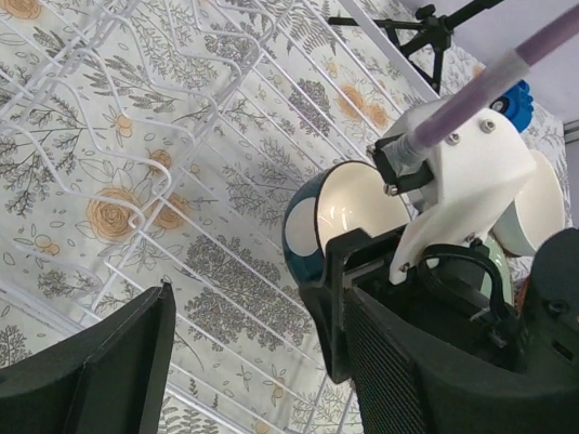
What is the true 3D distance from the surface at column 366, row 352 to the surface at column 69, row 58?
a) 31.1 centimeters
b) 15.7 centimeters
c) 121.8 centimeters
d) 61.5 centimeters
=> a
Figure out whether the surface at column 560, row 215 or the surface at column 448, row 325 is nearer the camera.
a) the surface at column 560, row 215
b) the surface at column 448, row 325
=> b
Camera-to-surface at column 172, row 310 range?
a) 14.5 centimeters
b) 9.8 centimeters
=> a
Is the surface at column 332, row 389 located more distant from the camera compared to the surface at column 69, row 58?
a) Yes
b) No
=> a
How far back from the lens is the surface at column 366, row 352?
a) 11.5 centimeters
b) 5.6 centimeters
=> a
Along the viewing direction, how far away is the surface at column 524, row 221?
a) 28.7 centimeters
b) 49.1 centimeters
=> b
